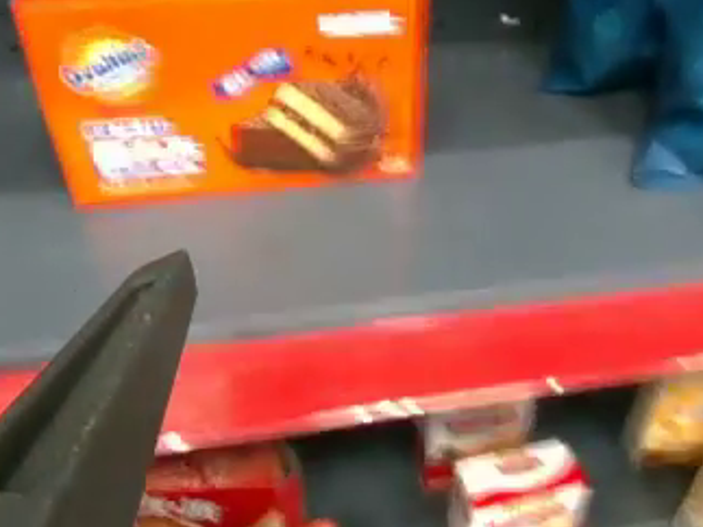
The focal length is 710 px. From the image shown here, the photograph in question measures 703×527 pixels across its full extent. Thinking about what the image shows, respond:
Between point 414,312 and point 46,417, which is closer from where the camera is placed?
point 46,417

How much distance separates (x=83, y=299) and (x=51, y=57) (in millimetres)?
101

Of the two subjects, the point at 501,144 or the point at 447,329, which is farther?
the point at 501,144

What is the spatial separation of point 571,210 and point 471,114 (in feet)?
0.363

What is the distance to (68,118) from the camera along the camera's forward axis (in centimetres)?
33.0

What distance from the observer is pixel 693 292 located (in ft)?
1.029

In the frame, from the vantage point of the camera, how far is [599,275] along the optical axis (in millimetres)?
315

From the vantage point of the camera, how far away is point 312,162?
363 millimetres

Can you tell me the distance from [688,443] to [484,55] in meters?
0.440

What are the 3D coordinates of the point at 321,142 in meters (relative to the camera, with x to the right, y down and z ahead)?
(-0.013, -0.059, 0.356)

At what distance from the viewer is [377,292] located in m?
0.306

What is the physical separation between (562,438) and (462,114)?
0.414 meters

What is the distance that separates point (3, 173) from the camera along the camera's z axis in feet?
1.272

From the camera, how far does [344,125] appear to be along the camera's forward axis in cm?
35.2

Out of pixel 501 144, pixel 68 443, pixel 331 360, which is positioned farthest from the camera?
pixel 501 144

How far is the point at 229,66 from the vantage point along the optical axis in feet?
1.065

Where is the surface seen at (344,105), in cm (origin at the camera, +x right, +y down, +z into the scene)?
(-0.2, -7.5, 34.5)

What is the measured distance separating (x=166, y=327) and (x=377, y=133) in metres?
0.259

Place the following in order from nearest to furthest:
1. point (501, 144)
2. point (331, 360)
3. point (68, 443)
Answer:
point (68, 443) < point (331, 360) < point (501, 144)

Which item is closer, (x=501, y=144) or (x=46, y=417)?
(x=46, y=417)

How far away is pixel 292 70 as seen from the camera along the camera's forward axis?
0.329m

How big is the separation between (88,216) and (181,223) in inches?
1.81

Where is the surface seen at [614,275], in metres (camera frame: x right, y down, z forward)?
(0.120, 0.005, 0.315)
